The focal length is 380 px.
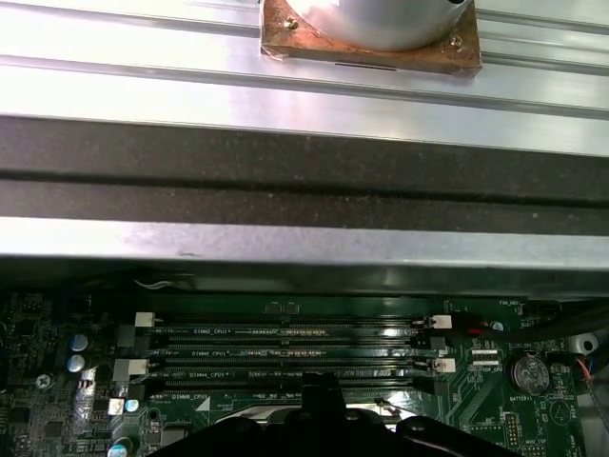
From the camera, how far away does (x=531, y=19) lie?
0.969 feet

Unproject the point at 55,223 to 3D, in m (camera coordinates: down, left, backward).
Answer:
(-0.001, 0.032, -0.048)

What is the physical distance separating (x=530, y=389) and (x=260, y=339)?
14.4 cm

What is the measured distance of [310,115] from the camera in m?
0.25

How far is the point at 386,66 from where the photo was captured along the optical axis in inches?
10.36

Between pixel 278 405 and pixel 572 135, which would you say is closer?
pixel 278 405

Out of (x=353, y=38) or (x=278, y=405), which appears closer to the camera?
(x=278, y=405)

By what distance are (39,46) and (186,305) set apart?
0.19m

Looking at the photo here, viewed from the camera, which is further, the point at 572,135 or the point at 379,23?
the point at 572,135

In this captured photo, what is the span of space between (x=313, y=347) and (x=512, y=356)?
0.360 ft

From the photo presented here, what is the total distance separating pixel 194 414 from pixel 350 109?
20.4 cm

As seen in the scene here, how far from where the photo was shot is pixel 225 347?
7.31 inches

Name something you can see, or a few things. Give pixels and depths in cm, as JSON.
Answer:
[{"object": "brown plate", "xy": [277, 43], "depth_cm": 24.7}, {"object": "coin battery", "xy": [528, 372], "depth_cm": 19.7}, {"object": "ribbed metal bench", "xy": [143, 96], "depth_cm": 23.7}, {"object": "silvery cylinder", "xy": [381, 19], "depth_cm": 23.8}, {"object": "green motherboard", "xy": [476, 405], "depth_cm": 19.5}]

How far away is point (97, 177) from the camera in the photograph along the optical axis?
0.160ft

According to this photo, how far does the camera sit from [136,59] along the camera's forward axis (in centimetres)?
24.2

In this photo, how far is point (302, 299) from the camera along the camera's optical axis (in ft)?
0.64

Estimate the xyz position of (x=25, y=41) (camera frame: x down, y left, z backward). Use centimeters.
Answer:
(-12.1, 17.6, -23.4)

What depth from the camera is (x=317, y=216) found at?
0.05 m
